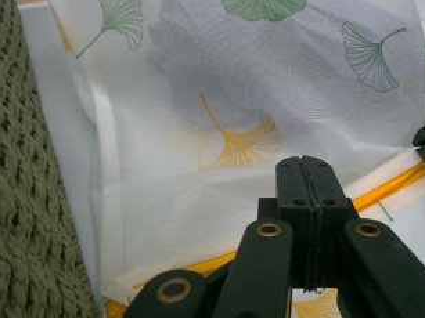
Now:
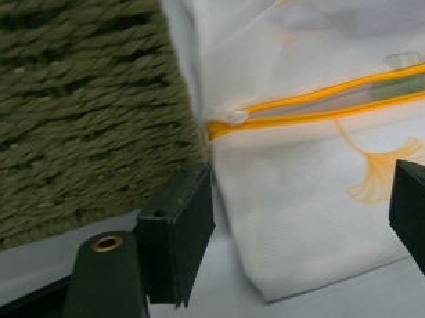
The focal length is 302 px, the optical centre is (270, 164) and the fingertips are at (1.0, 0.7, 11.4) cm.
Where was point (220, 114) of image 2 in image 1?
[122, 291]
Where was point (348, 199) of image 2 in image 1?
out of view
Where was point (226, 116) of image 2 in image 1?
[127, 297]
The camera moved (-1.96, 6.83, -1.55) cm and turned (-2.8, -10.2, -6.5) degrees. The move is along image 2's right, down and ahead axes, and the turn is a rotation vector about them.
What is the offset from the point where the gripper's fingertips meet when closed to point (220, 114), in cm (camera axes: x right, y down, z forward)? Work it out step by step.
Same point in image 1: (122, 291)
Lens distortion: small
Without the rotation = (122, 291) rotated by (2.8, 10.2, 6.5) degrees = (175, 253)
Shift in y = 253 - 114 = 139 px
Pixels from centre = 253 - 164 = 89 px
Depth = (focal length · move down - pixels from centre · move ahead) / shift = (302 · 6.83 - 89 · (-1.55)) / 139 = (2062.66 - (-137.95)) / 139 = 2200.61 / 139 = 15.8 cm
Right of the camera = (x - centre x) · depth / focal length = (220 - 270) · 15.8 / 302 = -2.6 cm
Down from the camera = (y - centre y) · depth / focal length = (114 - 164) · 15.8 / 302 = -2.6 cm
Offset = (right, down, depth) - fingertips = (-2.6, -2.6, 15.8) - (1.0, 0.7, 11.4) = (-3.6, -3.3, 4.4) cm
Would the fingertips close on that exact spot? no
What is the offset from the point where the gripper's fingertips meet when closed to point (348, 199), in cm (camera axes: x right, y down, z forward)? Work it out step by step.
Same point in image 1: out of view, so can't triangulate
Depth ≈ 13.8 cm
Right of the camera = (x - centre x) · depth / focal length = (348 - 270) · 13.8 / 302 = 3.6 cm
Down from the camera = (y - centre y) · depth / focal length = (199 - 164) · 13.8 / 302 = 1.6 cm
Offset = (right, down, depth) - fingertips = (3.6, 1.6, 13.8) - (1.0, 0.7, 11.4) = (2.6, 0.9, 2.4) cm
Would the fingertips close on that exact spot? no
